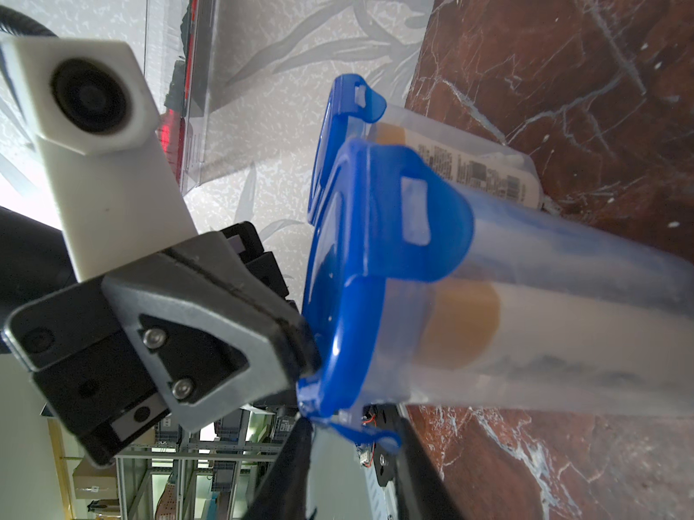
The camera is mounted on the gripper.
pointing line of jaws within 38 millimeters of the blue clip lid seen at (391,219)
=> no
